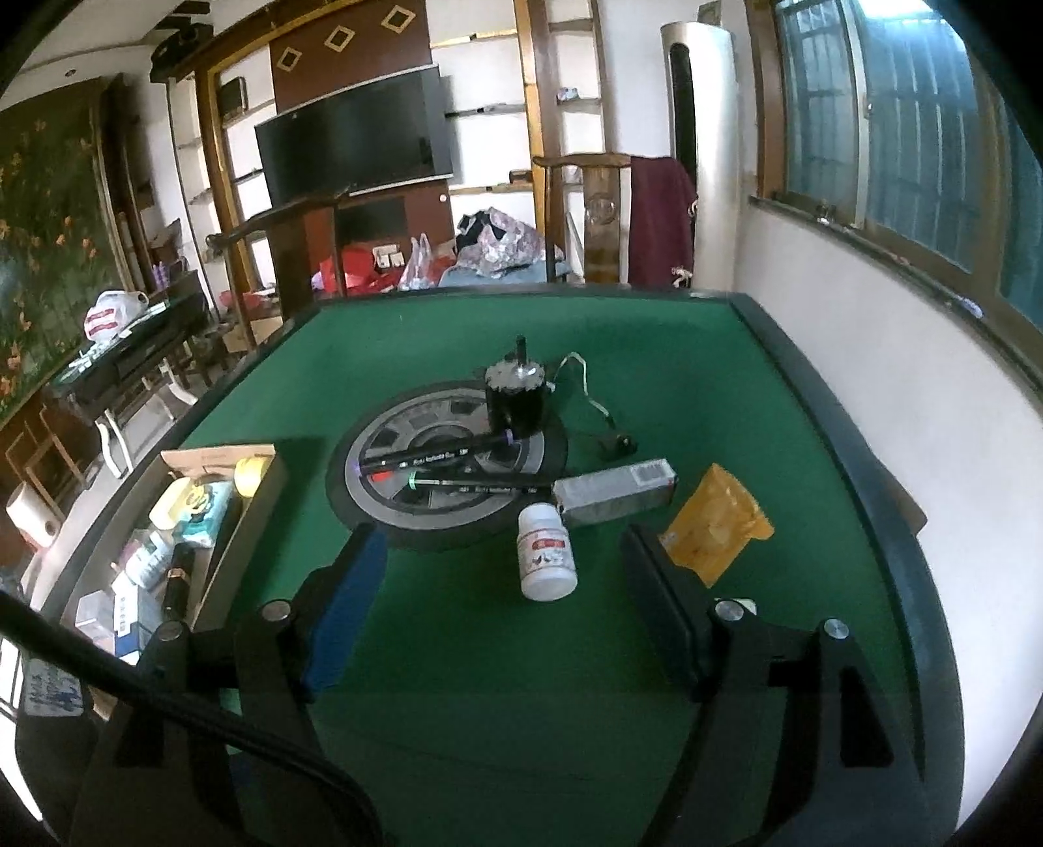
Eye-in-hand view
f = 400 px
Operator: Tell me whether the pouch seen at column 714, row 525 has to head closer to the camera or farther from the camera to reach the disc seen at column 396, row 515. Answer in JSON.
Robot: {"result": "farther"}
Operator: The box seen at column 216, row 522 stays put; if you carried the bottle seen at column 546, row 552 there, would you move it right or left across the image? Answer in JSON.
Robot: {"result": "left"}
Operator: Which way along the image's horizontal axis does the pouch seen at column 714, row 525 need to go to meet the disc seen at column 396, row 515? Reply with left or right. Answer in JSON.
Robot: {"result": "left"}
